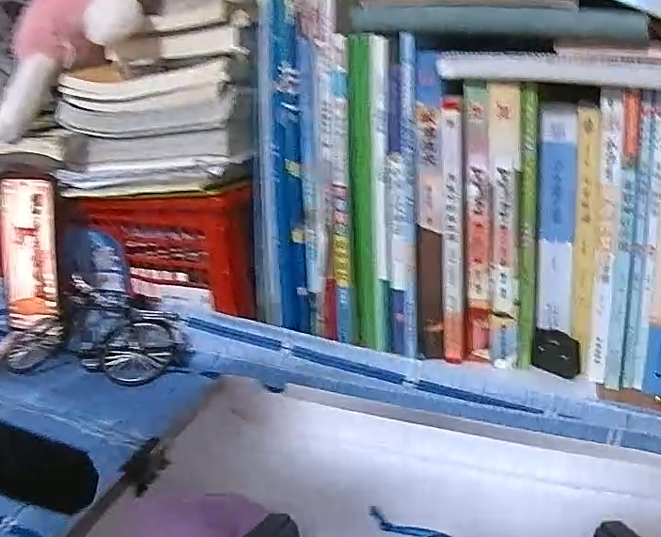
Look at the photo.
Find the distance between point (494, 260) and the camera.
52.4 centimetres
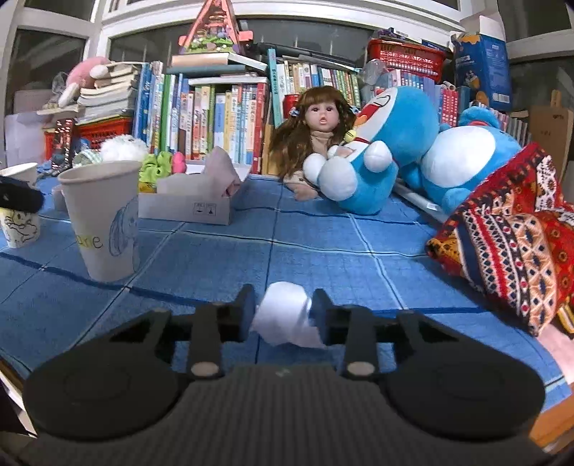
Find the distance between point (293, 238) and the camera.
30.1 centimetres
